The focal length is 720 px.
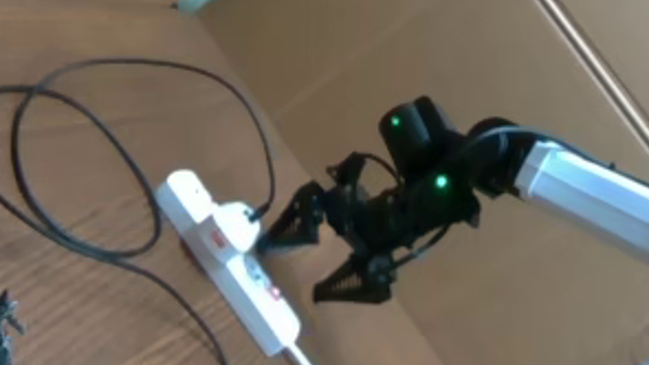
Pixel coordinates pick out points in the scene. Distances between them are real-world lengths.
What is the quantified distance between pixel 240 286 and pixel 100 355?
0.191 meters

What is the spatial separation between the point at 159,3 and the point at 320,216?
1.584 feet

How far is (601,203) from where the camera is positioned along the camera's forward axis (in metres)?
0.594

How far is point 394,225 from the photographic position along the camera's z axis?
27.56 inches

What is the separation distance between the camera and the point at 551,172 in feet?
2.036

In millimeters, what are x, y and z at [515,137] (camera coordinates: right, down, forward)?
(175, -42, 646)

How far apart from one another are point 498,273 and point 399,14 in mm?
405

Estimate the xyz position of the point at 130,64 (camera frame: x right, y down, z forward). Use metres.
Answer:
(-0.229, -0.141, 0.849)

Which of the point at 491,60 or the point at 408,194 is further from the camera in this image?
the point at 491,60

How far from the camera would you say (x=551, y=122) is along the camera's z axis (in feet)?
3.271

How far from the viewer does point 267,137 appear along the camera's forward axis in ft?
3.476

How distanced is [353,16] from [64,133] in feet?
1.683

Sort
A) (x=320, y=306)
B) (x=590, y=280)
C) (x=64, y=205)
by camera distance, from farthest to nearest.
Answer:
(x=590, y=280) → (x=320, y=306) → (x=64, y=205)

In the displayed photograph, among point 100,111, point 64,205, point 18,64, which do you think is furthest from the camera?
point 100,111

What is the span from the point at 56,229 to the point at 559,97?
69.5 cm

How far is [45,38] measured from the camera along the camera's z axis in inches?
28.82

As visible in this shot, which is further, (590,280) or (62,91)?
(590,280)

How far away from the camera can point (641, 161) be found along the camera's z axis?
38.37 inches

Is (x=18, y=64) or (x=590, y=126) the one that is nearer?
(x=18, y=64)

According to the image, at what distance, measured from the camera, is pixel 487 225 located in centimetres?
104.2

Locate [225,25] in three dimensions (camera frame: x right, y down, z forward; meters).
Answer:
(-0.154, -0.248, 1.110)

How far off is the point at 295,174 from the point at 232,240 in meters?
0.370

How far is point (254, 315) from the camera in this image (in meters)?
0.724
